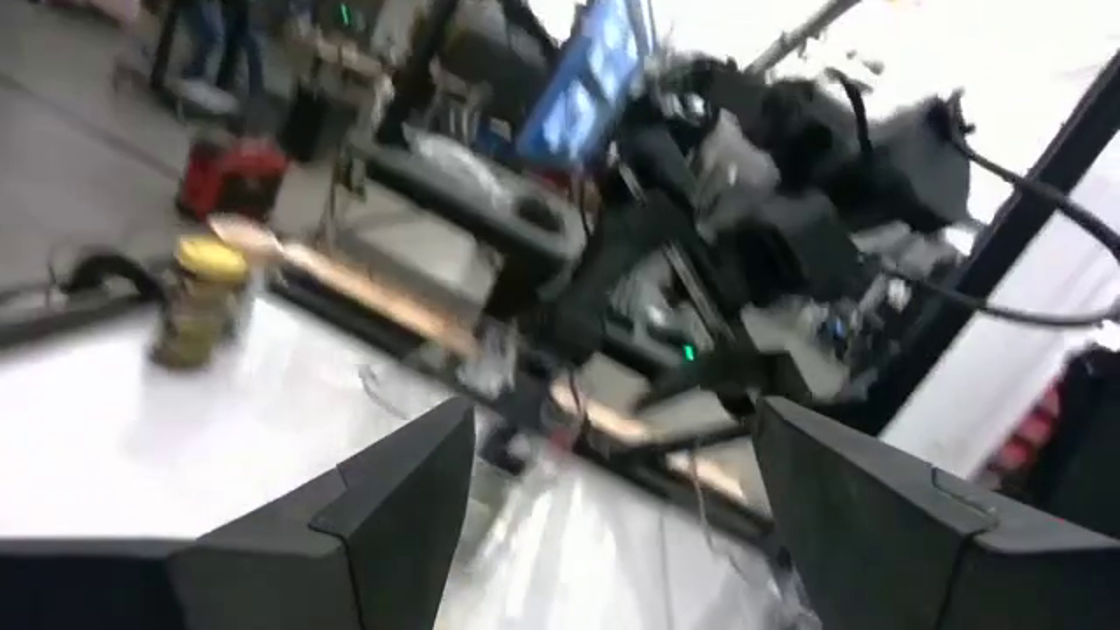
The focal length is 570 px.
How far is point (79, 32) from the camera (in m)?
4.161
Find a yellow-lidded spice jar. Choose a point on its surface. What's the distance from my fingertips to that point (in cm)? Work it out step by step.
Where the fingertips would meet: pixel (617, 420), depth ≈ 11.0 cm
Yellow-lidded spice jar: pixel (212, 265), depth ≈ 46.6 cm
Forward = object depth - fingertip depth = 46.6 - 11.0 = 35.6 cm
Right of the fingertips ≈ -30.2 cm
Down from the fingertips ≈ -6.6 cm
Total distance = sqrt(forward^2 + right^2 + down^2) = sqrt(35.6^2 + (-30.2)^2 + (-6.6)^2) = 47.1 cm
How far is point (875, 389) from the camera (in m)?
0.639
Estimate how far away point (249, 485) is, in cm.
42.0
